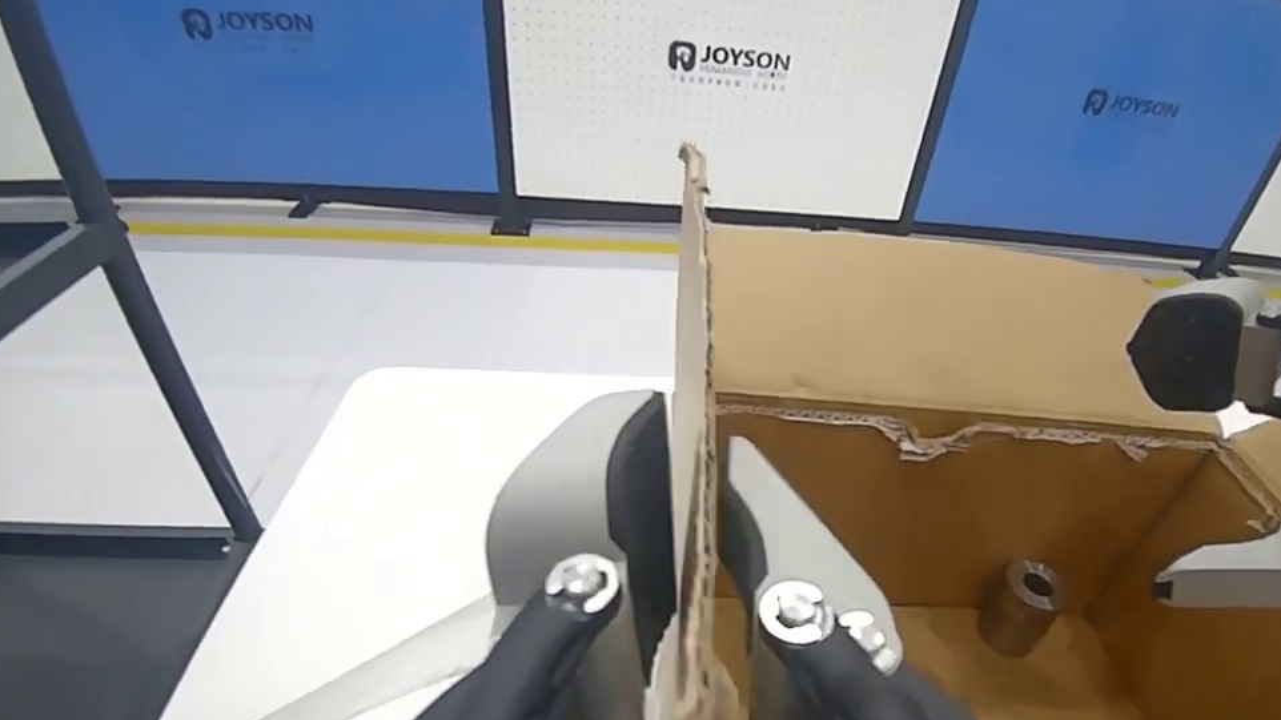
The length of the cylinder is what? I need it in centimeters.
5.7 cm.
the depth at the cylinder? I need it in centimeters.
35.5 cm.
